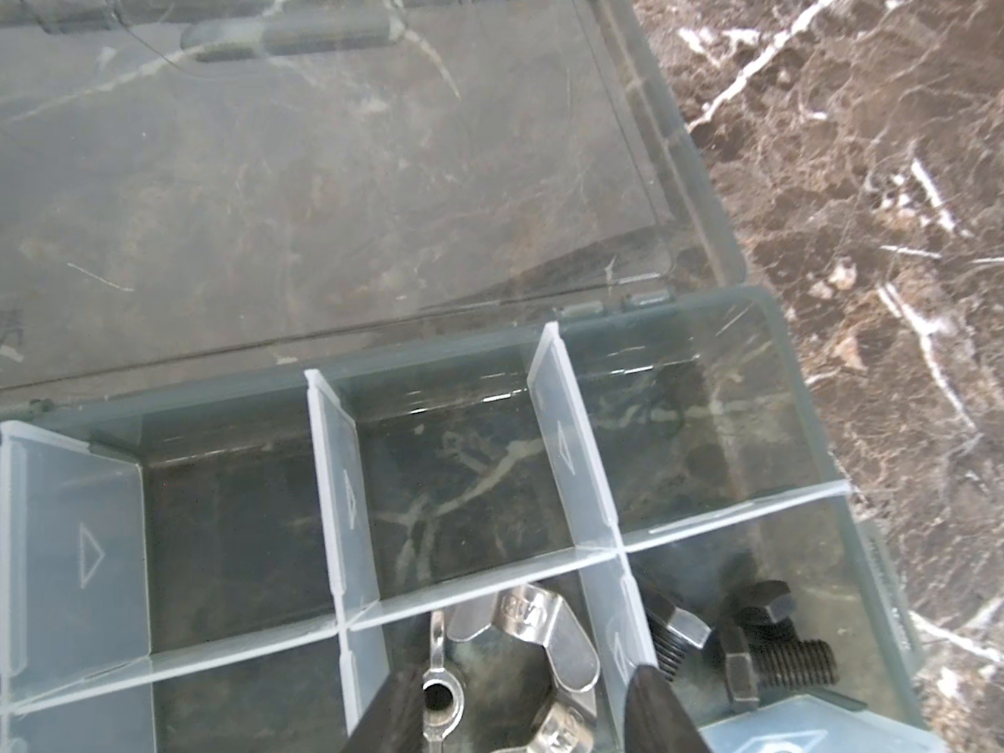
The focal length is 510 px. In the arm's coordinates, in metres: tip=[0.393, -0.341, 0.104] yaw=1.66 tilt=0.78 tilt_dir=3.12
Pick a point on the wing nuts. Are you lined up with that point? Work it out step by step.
Wing nuts: at (574, 654)
Spot straight below the gripper: (493, 645)
Offset right in the picture ~ 0.026 m
Offset up in the picture ~ -0.001 m
Picture right, in the arm's axes = (cos(yaw), sin(yaw)) = (cos(1.66), sin(1.66)) = (-0.089, 0.996)
Picture up, in the arm's axes = (-sin(yaw), cos(yaw)) = (-0.996, -0.089)
Move = offset right * picture right + offset up * picture up = 0.026 * (-0.089, 0.996) + (-0.001) * (-0.996, -0.089) = (-0.001, 0.026) m
New position = tip + move = (0.393, -0.341) + (-0.001, 0.026) = (0.392, -0.315) m
Distance to move = sqrt((-0.001)**2 + 0.026**2) = 0.026 m
Lined up (within 0.02 m)? 0.026 >= 0.02, so no
